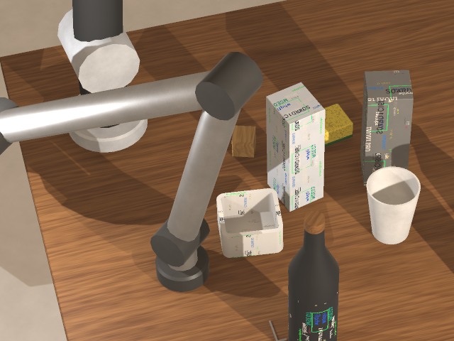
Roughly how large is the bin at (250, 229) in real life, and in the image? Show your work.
Physical size ≈ 11.2 cm
Edge pixels: (246, 190), (253, 255)
Apparent size = √((253 - 246)² + (255 - 190)²) = 65 px
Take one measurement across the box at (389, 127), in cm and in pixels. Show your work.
Physical size ≈ 8.4 cm
Edge pixels: (362, 126), (411, 128)
Apparent size = √((411 - 362)² + (128 - 126)²) = 49 px
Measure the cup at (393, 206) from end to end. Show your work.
Physical size ≈ 13.0 cm
Edge pixels: (393, 166), (393, 244)
Apparent size = 244 - 166 = 78 px
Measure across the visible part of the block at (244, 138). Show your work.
Physical size ≈ 5.4 cm
Edge pixels: (244, 126), (244, 156)
Apparent size = 156 - 126 = 30 px
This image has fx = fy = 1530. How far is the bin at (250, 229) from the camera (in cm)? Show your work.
Depth = focal length · physical size / apparent size = 1530 · 11.2 / 65 = 263.6 cm
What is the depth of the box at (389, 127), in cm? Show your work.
Depth = focal length · physical size / apparent size = 1530 · 8.4 / 49 = 262.3 cm
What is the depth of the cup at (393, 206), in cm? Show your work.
Depth = focal length · physical size / apparent size = 1530 · 13.0 / 78 = 255.0 cm
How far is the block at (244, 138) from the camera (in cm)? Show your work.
Depth = focal length · physical size / apparent size = 1530 · 5.4 / 30 = 275.4 cm
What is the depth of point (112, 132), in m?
2.70
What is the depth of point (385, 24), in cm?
293.0
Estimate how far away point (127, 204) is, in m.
2.63
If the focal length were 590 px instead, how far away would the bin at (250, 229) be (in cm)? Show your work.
Depth = focal length · physical size / apparent size = 590 · 11.2 / 65 = 101.7 cm
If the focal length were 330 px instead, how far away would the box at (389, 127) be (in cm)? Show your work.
Depth = focal length · physical size / apparent size = 330 · 8.4 / 49 = 56.6 cm
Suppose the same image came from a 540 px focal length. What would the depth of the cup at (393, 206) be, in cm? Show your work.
Depth = focal length · physical size / apparent size = 540 · 13.0 / 78 = 90.0 cm
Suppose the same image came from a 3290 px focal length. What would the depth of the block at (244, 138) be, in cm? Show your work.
Depth = focal length · physical size / apparent size = 3290 · 5.4 / 30 = 592.2 cm
